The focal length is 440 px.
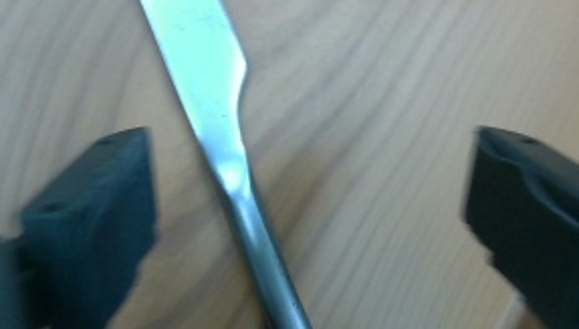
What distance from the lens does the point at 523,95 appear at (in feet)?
0.530

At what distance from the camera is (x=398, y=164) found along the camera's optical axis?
0.149 m

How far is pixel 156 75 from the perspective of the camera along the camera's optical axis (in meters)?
0.128

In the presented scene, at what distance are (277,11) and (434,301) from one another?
0.112m

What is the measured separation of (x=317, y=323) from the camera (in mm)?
144

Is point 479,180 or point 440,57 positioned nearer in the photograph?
point 479,180

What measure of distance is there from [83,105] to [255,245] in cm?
6.5

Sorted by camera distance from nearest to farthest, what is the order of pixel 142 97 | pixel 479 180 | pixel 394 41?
pixel 479 180 < pixel 142 97 < pixel 394 41

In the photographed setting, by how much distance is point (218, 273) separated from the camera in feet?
0.442

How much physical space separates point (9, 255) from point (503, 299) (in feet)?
0.524

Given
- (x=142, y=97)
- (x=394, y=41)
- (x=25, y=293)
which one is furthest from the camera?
(x=394, y=41)

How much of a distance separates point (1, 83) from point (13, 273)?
0.252 ft

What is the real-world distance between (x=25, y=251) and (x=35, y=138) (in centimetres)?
6.4

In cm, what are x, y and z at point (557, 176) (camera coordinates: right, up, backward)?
(4.7, -0.2, -7.7)

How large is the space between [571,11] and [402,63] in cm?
7.4

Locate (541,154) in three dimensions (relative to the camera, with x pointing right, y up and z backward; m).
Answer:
(0.049, 0.002, -0.085)

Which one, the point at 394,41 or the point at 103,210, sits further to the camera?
the point at 394,41

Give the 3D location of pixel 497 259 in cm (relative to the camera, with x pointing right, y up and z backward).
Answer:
(4.3, -2.0, -9.1)

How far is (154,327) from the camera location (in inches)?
5.12

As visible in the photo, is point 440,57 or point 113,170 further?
point 440,57

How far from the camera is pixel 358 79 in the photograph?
145 mm

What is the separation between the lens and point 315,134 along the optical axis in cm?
14.1

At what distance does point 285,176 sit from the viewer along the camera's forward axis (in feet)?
0.457
